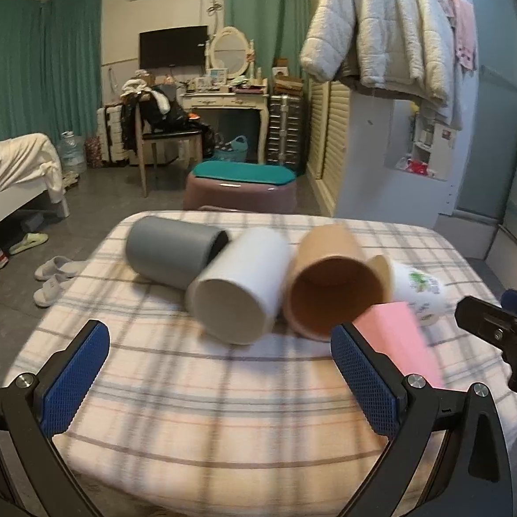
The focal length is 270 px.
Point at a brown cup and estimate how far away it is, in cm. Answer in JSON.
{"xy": [331, 286], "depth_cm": 27.5}
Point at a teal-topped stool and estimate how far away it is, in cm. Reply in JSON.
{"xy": [255, 188], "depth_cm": 71.1}
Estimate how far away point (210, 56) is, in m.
2.127
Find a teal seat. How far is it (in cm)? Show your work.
Location: (213, 170)
Edge pixels: (193, 168), (295, 177)
Size in pixels = √((295 - 193)² + (177 - 168)²) = 102 px
Physical size ≈ 30.9 cm
Depth = focal length · physical size / size in pixels = 270 · 30.9 / 102 = 81.8 cm
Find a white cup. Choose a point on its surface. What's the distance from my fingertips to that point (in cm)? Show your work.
Where the fingertips would meet: pixel (218, 317), depth ≈ 13.1 cm
White cup: pixel (235, 297), depth ≈ 19.9 cm
Ahead = object depth - fingertip depth = 19.9 - 13.1 = 6.8 cm
Right of the fingertips ≈ 1.2 cm
Down from the fingertips ≈ 0.4 cm
Total distance = √(ahead² + right² + down²) = √(6.8² + 1.2² + 0.4²) = 6.9 cm
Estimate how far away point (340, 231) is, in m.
0.246
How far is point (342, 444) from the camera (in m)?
0.139
